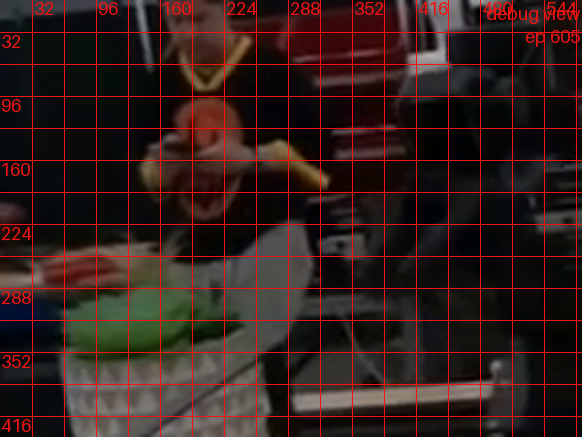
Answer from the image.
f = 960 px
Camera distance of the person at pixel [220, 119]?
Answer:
about 9.5 feet
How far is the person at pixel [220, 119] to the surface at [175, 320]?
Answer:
about 7.3 feet
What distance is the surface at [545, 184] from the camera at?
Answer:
about 1.7 feet
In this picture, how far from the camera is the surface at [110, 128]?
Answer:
about 14.7 feet
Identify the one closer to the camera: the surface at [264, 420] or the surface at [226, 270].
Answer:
the surface at [264, 420]
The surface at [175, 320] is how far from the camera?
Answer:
about 2.3 feet
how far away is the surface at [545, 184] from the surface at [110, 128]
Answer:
about 13.3 feet
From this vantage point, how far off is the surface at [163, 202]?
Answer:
about 10.0 feet
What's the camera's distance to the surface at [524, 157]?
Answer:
about 1.8 feet
